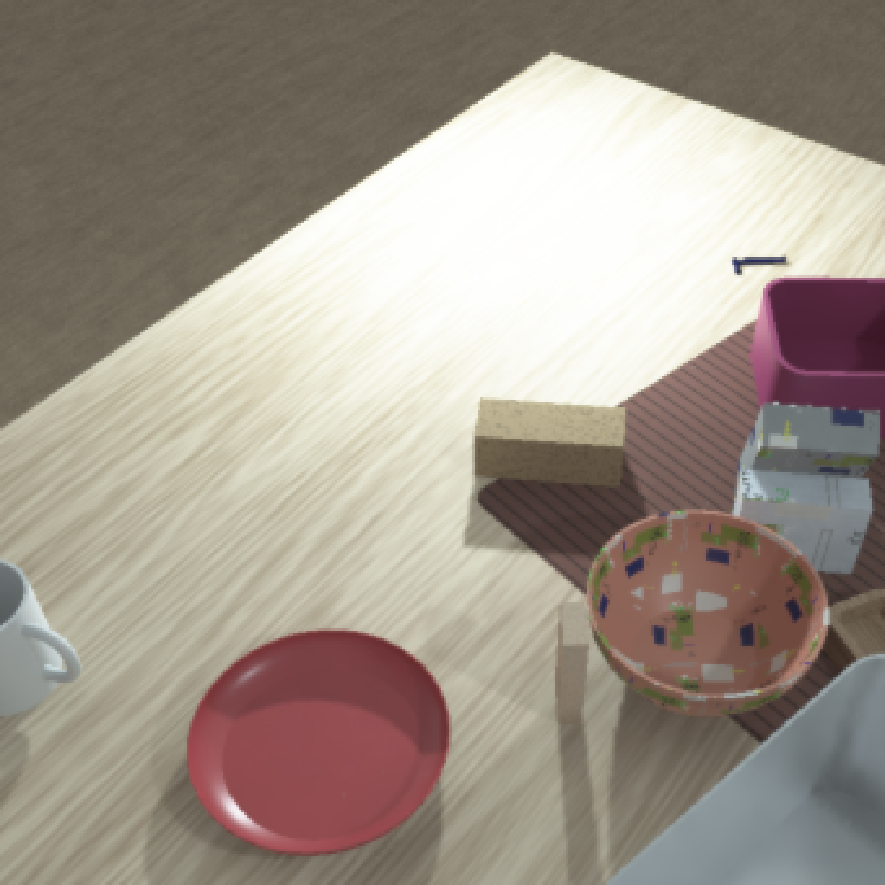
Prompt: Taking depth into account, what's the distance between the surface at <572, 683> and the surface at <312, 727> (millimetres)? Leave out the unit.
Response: 198

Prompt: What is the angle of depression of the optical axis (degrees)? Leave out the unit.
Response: 43

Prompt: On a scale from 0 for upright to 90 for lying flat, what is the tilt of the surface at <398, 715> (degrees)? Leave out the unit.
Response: 89

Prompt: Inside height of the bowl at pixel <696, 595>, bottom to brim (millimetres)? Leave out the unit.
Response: 72

